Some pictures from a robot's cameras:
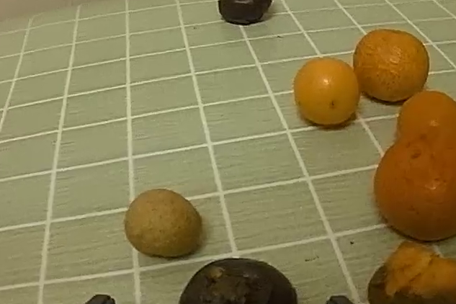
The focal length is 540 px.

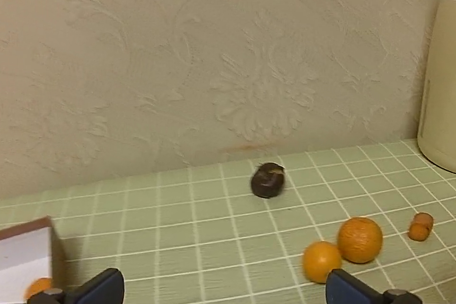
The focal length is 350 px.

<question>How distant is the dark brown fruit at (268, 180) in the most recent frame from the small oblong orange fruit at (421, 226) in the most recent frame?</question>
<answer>16.2 centimeters</answer>
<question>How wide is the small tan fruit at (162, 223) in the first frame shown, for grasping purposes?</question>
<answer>2.9 centimeters</answer>
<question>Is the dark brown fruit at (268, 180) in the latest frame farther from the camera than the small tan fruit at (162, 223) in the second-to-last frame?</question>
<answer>yes</answer>
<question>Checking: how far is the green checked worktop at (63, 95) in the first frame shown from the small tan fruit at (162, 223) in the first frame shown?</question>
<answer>14.7 centimeters</answer>
